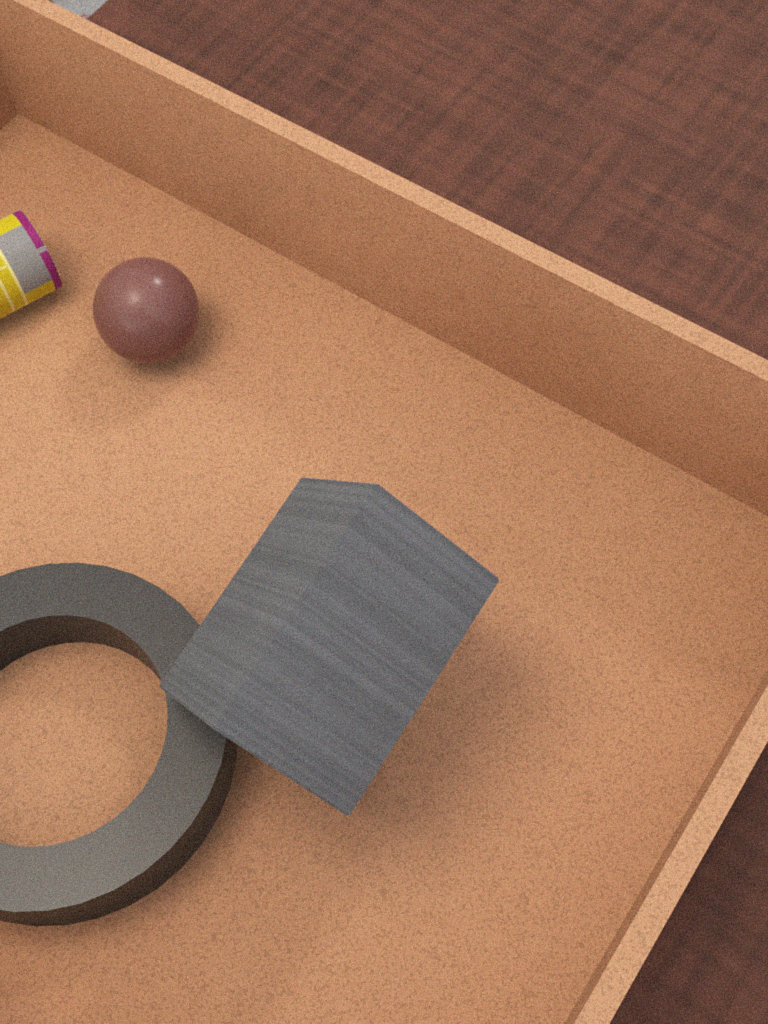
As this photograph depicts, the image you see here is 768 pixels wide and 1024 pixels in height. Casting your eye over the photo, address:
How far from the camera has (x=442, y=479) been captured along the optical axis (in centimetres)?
47.3

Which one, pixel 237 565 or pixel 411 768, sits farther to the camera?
pixel 237 565

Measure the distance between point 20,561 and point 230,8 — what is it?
0.289 metres

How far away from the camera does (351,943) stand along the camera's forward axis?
1.306ft

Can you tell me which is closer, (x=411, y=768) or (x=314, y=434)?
(x=411, y=768)

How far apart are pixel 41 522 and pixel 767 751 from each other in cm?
26.6

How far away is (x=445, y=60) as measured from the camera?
57.5 centimetres

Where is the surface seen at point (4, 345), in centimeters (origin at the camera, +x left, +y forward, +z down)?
(14.9, 50.6, -6.5)

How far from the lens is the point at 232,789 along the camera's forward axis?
42.1cm

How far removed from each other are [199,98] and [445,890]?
0.290 metres

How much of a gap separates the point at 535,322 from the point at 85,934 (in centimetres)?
25.2

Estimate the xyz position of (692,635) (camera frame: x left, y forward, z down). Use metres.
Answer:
(-0.106, 0.442, 0.042)

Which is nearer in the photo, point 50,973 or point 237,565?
point 50,973

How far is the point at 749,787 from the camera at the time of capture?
420mm

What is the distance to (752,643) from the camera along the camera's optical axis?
44.0 centimetres

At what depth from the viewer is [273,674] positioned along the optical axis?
1.148 feet

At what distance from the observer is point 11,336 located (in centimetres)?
50.8
